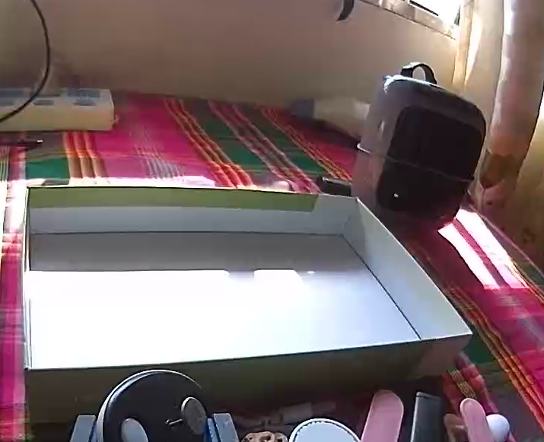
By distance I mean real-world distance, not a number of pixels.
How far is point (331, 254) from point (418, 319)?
0.274ft

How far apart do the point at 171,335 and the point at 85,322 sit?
1.78 inches

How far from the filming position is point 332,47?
0.657 meters

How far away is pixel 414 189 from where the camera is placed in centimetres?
41.3

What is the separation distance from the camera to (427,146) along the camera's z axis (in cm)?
39.6

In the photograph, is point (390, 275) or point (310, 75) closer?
point (390, 275)

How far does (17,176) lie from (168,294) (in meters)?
0.177

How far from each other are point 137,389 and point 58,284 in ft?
0.506

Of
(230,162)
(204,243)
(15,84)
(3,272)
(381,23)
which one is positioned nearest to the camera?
(3,272)

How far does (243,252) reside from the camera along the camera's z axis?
12.40 inches

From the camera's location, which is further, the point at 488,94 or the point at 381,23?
the point at 381,23

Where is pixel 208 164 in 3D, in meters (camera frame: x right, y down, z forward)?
(-0.058, -0.053, 0.435)

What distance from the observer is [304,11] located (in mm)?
615

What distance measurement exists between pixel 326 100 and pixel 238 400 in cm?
50.5

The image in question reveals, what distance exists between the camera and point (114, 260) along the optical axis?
268 millimetres

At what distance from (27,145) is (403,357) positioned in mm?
356

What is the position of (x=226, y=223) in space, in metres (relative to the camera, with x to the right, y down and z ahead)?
(-0.032, 0.002, 0.326)

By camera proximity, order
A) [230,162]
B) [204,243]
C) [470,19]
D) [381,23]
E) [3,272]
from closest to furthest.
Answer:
[3,272] < [204,243] < [230,162] < [470,19] < [381,23]

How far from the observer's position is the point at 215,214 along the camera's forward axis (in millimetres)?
320

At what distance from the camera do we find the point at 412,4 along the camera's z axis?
0.685 meters

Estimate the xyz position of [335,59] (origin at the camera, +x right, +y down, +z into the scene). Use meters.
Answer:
(0.104, -0.240, 0.669)

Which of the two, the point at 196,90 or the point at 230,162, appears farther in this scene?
the point at 196,90

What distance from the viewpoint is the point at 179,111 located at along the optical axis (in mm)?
555
